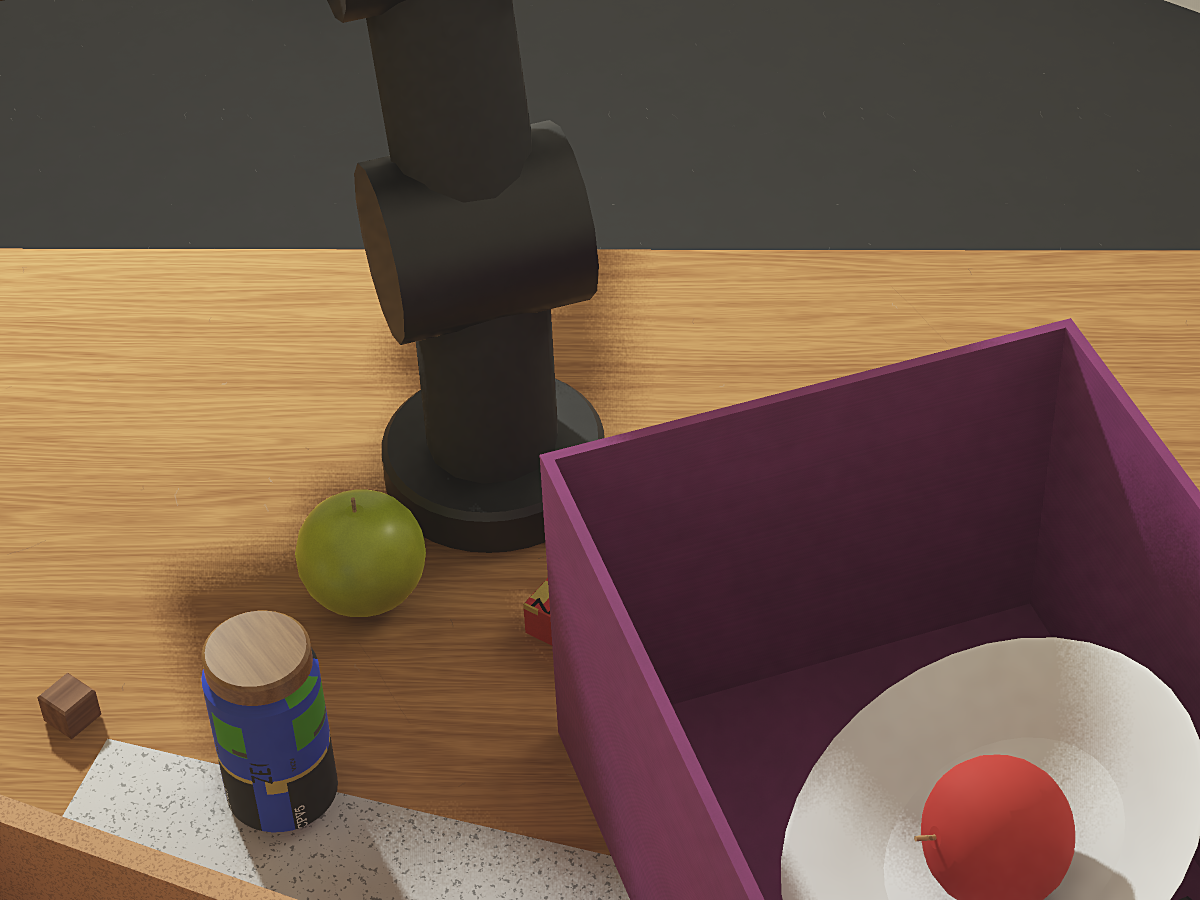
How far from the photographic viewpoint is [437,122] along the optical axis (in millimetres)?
1366

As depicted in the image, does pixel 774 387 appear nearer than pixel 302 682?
No

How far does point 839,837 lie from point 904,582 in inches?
9.47

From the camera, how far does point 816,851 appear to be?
3.991 feet

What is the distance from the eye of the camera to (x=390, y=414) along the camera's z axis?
1621 millimetres

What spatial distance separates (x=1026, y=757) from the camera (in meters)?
1.209

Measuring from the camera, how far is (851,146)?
314.0 cm

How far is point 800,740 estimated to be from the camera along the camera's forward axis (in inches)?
55.40

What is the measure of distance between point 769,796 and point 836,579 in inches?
5.04

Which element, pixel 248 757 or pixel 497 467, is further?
pixel 497 467

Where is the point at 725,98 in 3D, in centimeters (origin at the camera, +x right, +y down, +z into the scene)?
(16.3, -45.6, 322.2)

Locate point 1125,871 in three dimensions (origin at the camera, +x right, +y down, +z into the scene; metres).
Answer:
(0.240, 0.193, 1.135)

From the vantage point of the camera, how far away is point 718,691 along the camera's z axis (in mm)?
1435

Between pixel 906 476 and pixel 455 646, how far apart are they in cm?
29.4

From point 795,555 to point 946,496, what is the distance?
9.2 cm

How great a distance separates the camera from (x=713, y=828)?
109.8 centimetres

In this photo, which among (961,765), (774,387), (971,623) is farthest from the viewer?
(774,387)

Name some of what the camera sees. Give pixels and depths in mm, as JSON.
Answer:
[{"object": "cube", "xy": [69, 705], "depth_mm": 1417}]
